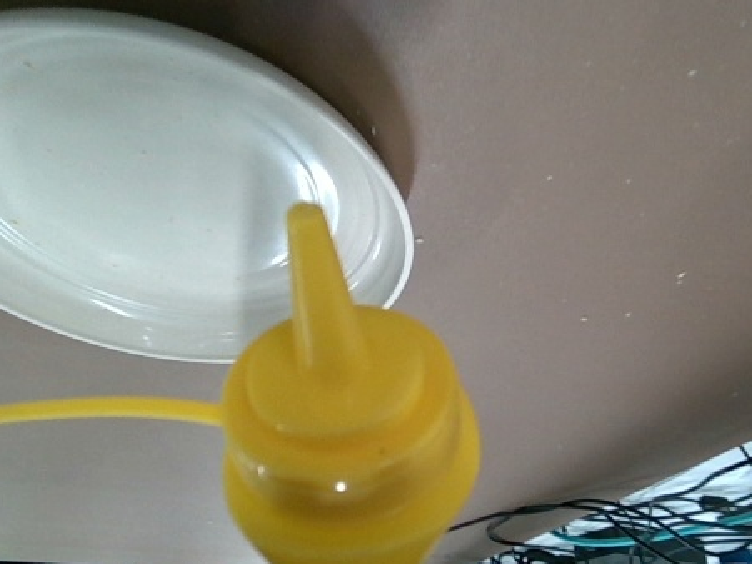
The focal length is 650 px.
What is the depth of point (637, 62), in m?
0.219
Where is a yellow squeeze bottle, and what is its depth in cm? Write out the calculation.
Position in the image: (350, 463)
Opposite edges: (224, 420), (458, 508)
Size in the image = √((458 − 224)² + (508 − 420)²) = 250 px
Real size ≈ 3.6 cm
Depth = focal length × real size ÷ size in the image = 650 × 3.6 ÷ 250 = 9.4 cm
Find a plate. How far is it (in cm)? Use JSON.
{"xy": [99, 169], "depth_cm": 24.7}
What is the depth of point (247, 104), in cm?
21.7
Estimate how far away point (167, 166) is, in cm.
24.6
